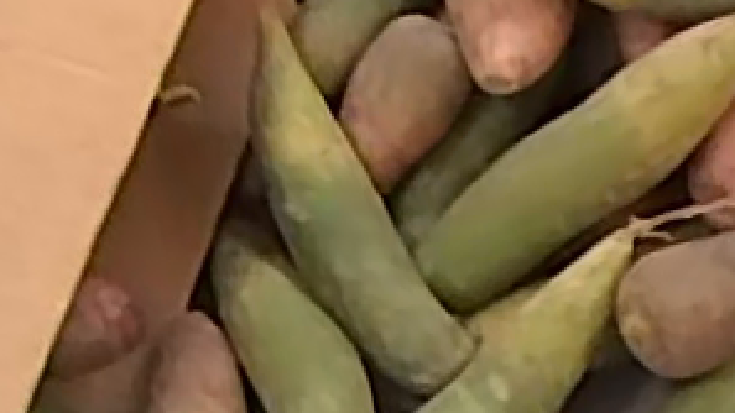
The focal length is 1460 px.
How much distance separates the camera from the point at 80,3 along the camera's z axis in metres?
0.685

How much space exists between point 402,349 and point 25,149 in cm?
20.1

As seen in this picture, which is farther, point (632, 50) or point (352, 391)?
point (632, 50)

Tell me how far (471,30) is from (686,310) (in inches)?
7.32

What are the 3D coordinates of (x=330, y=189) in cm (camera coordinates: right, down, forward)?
(-1.9, -0.9, 74.7)

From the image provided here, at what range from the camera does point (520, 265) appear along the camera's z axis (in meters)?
0.753

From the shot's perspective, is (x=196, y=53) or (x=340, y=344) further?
(x=196, y=53)

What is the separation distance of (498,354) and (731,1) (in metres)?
0.220

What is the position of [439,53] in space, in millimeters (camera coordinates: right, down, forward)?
(39, -83, 792)

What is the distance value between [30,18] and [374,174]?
0.204 metres

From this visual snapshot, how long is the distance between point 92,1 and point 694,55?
0.294 metres

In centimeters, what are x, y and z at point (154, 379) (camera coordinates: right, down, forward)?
(-10.3, 8.4, 72.3)

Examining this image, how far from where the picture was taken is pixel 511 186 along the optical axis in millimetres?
736

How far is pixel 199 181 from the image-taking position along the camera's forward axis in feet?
2.737

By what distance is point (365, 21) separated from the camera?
831mm

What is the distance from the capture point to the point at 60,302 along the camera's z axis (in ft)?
2.111

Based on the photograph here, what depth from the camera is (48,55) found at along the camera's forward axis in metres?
0.675

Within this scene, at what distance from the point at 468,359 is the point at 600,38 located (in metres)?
0.191

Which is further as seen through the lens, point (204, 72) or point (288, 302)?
point (204, 72)

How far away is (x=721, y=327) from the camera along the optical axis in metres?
0.694

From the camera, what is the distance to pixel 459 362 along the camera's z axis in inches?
28.42
